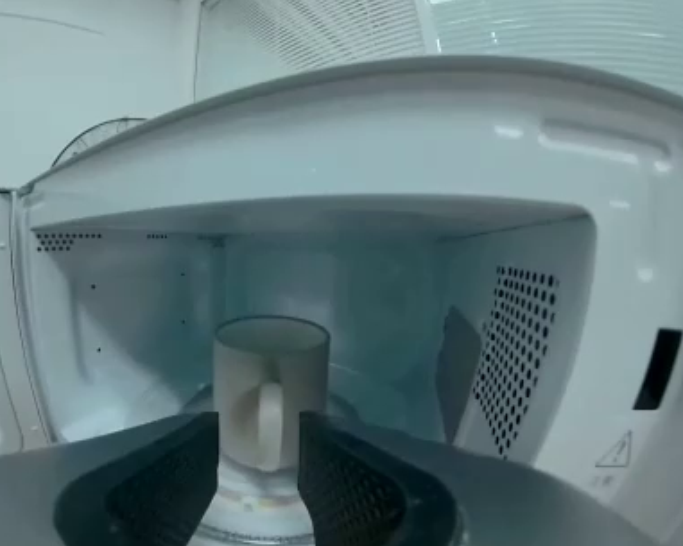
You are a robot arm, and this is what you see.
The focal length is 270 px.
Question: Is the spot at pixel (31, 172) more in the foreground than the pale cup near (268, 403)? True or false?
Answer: false

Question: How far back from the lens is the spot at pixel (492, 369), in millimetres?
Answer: approximately 118 millimetres

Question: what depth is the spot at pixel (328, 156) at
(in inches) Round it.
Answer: approximately 3 inches

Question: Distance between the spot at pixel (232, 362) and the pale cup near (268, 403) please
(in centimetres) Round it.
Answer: approximately 3 centimetres

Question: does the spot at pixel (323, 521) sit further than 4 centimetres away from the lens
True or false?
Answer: true

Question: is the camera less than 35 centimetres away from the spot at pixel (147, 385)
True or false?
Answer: true

